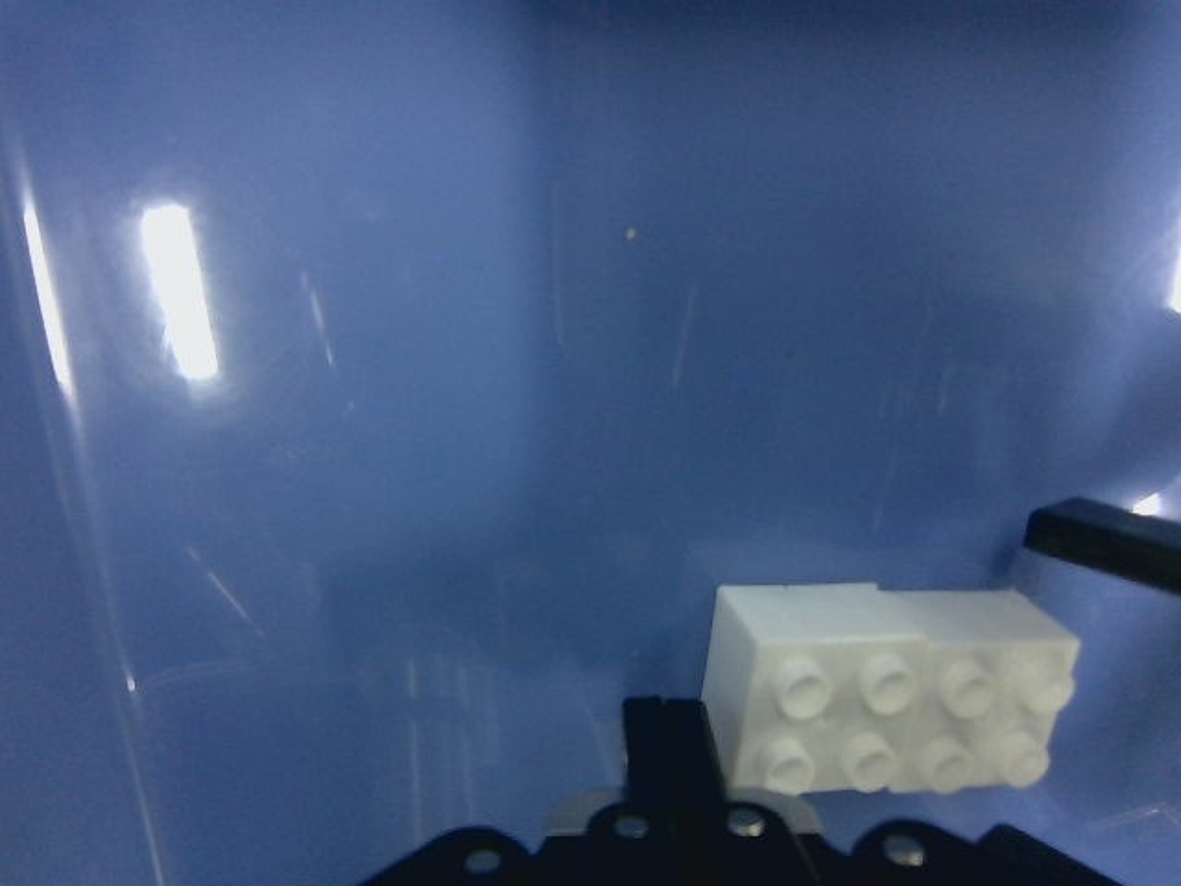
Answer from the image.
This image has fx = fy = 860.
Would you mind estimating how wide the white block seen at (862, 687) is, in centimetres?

3.5

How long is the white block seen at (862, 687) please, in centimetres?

6.8

